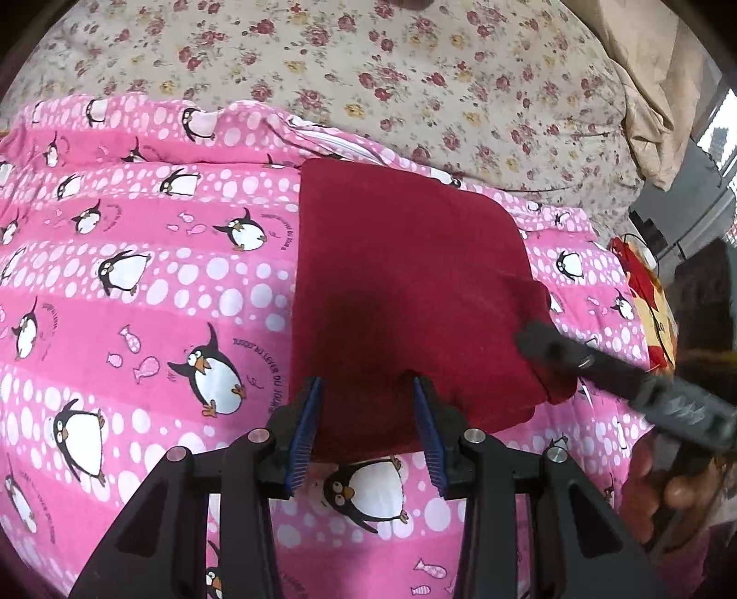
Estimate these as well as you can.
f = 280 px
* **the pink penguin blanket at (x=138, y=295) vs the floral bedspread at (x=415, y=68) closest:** pink penguin blanket
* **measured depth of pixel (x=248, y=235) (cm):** 23
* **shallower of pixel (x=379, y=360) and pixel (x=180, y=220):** pixel (x=379, y=360)
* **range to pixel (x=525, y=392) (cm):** 14
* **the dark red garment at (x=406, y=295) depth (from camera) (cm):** 16
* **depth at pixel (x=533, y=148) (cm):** 37
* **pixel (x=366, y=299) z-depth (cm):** 16
